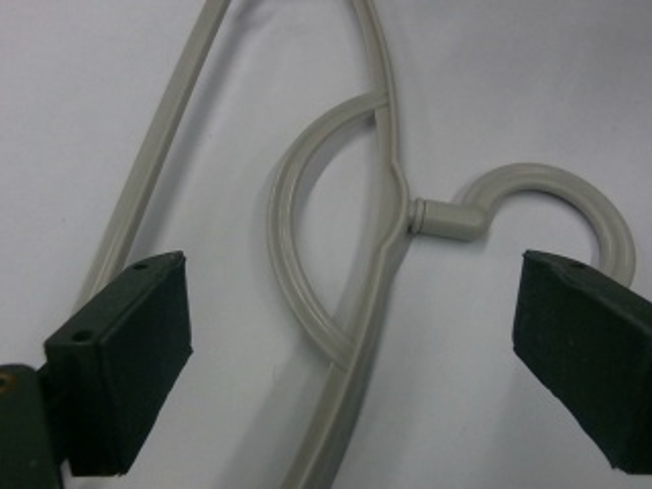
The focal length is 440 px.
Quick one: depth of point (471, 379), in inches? approx. 5.8 in
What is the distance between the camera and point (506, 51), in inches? approx. 8.7 in
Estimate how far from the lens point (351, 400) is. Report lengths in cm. approx. 14.2 cm
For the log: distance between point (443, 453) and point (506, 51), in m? approx. 0.189 m
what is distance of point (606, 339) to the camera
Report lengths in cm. approx. 7.4 cm
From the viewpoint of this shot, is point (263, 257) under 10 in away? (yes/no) yes
